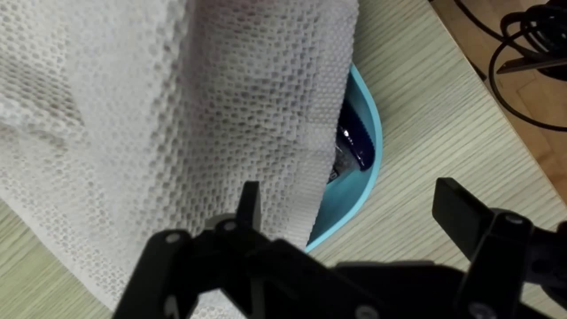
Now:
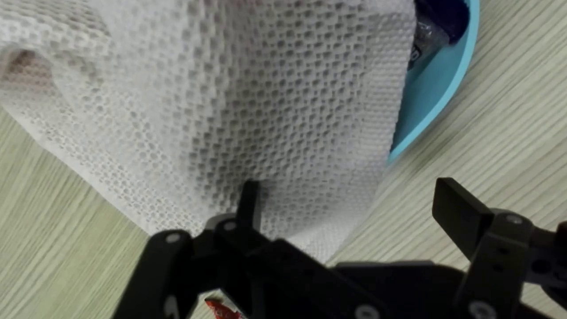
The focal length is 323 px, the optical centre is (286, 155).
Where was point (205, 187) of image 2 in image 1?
hidden
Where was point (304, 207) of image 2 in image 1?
hidden
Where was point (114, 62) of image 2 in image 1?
[83, 145]
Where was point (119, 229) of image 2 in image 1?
[49, 272]
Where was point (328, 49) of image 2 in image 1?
[265, 168]
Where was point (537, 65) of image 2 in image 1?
[424, 190]
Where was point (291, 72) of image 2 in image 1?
[233, 181]
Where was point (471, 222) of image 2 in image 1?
on the gripper
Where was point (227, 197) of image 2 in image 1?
hidden
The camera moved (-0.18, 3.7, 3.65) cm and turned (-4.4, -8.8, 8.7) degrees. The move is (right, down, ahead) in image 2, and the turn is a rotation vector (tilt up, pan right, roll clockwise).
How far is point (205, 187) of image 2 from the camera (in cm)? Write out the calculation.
Same point in image 1: hidden, so can't triangulate
Depth: about 14.2 cm
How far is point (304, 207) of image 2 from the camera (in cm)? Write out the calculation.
Same point in image 1: hidden, so can't triangulate
Depth: about 16.5 cm
